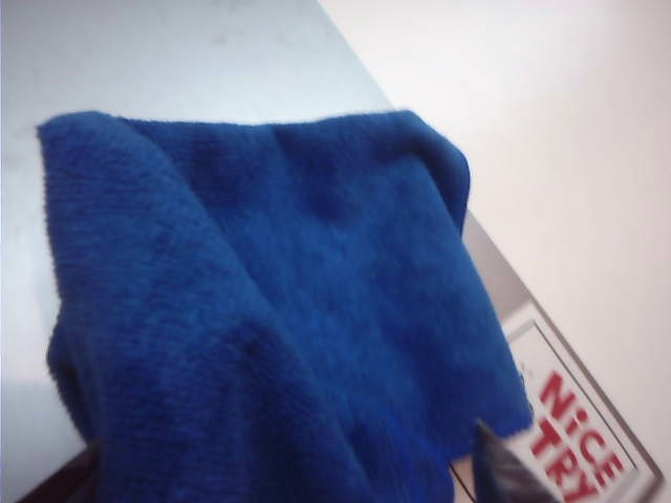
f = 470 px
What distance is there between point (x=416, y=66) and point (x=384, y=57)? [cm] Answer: 2.2 centimetres.
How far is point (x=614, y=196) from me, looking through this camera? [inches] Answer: 12.4 inches.
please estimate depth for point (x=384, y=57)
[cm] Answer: 29.3 centimetres.
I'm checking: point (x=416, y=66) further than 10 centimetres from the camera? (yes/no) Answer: Yes.
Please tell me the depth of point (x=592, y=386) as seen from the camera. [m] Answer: 0.219 metres.
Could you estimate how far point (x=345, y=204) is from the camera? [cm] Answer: 19.5 centimetres.
